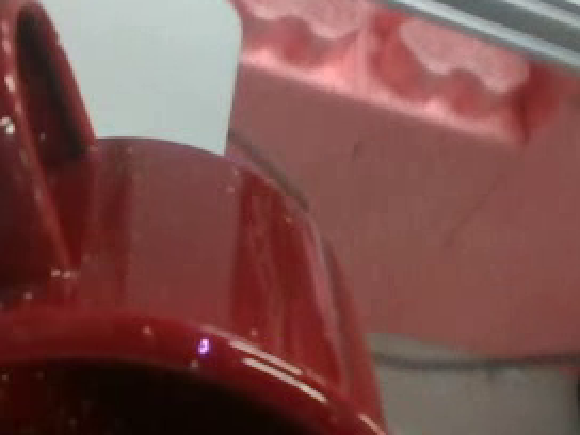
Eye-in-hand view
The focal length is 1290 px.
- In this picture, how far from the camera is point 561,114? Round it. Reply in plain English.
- It's roughly 104 centimetres from the lens.
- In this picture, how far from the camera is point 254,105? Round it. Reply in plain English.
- It's about 104 centimetres away.
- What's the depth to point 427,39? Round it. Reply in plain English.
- Depth: 104 centimetres.
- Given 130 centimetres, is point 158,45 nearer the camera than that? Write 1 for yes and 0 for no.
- 1
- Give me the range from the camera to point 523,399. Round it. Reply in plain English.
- Roughly 130 centimetres from the viewpoint.
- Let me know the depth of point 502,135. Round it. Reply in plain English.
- Point 502,135 sits about 107 centimetres away.
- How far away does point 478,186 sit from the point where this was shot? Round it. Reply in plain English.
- Around 111 centimetres.
